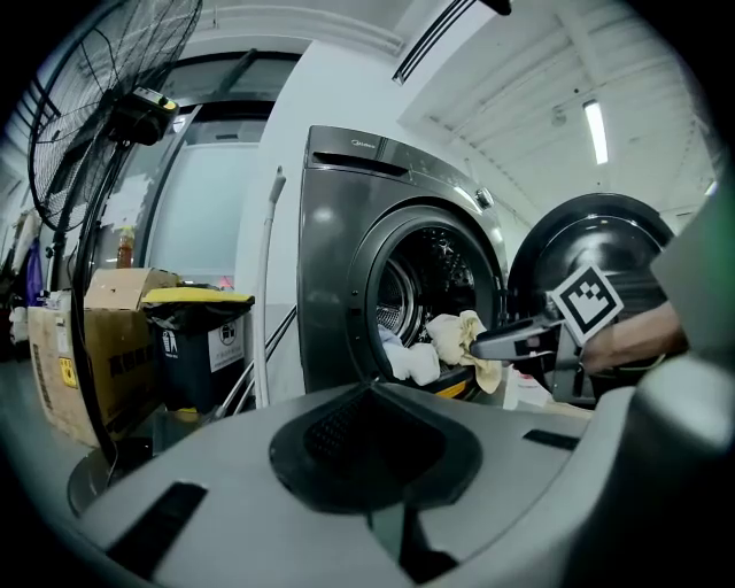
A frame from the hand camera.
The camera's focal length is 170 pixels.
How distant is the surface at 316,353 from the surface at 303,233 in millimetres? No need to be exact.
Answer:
173
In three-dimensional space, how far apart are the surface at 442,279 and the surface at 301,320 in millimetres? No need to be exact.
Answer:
618
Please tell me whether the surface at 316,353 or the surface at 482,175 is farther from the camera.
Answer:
surface at 482,175
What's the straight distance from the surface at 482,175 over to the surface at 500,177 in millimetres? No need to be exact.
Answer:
562
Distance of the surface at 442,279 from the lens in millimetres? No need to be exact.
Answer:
684
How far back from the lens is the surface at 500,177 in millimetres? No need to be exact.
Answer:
2212
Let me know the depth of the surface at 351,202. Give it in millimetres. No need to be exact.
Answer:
260
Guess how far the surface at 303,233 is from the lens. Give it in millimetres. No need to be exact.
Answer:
235
